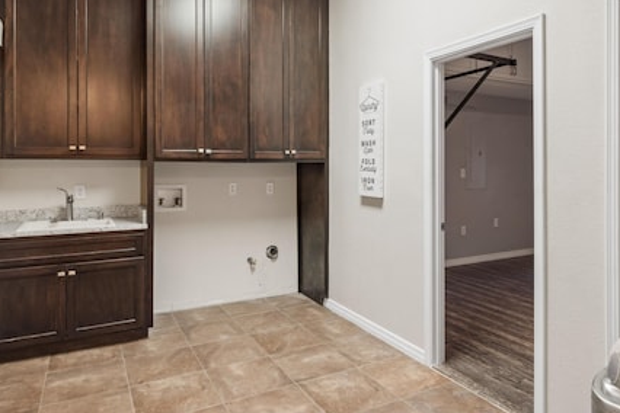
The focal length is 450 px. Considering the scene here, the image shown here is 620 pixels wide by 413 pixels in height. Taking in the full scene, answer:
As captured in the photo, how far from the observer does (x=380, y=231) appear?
3.32 m

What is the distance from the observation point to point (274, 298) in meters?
4.30

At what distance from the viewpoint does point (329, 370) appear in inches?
114

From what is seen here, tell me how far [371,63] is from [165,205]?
2.09m

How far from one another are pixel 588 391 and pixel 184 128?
9.57ft

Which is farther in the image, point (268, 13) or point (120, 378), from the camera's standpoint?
point (268, 13)

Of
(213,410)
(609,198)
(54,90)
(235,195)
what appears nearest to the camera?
(609,198)

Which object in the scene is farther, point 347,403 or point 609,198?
point 347,403

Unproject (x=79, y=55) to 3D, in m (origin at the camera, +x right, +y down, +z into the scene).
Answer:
(-1.68, -1.11, 3.23)

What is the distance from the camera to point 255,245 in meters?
4.25

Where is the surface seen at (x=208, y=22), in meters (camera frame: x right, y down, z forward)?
(-0.78, -1.43, 3.37)

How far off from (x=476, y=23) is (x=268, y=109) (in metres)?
1.81

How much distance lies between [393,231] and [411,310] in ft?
1.77

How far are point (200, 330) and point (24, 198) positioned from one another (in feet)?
5.45

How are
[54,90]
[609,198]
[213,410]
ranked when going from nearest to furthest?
[609,198], [213,410], [54,90]

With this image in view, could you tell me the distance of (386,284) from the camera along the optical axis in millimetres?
3287

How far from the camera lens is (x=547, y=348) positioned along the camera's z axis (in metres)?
2.15

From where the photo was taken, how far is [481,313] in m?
3.95

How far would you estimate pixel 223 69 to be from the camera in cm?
345

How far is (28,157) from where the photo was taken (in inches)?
124

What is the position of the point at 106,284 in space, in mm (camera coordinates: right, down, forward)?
(-1409, 529, 3215)

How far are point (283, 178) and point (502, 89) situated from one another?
295cm

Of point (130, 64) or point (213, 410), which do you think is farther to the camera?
point (130, 64)
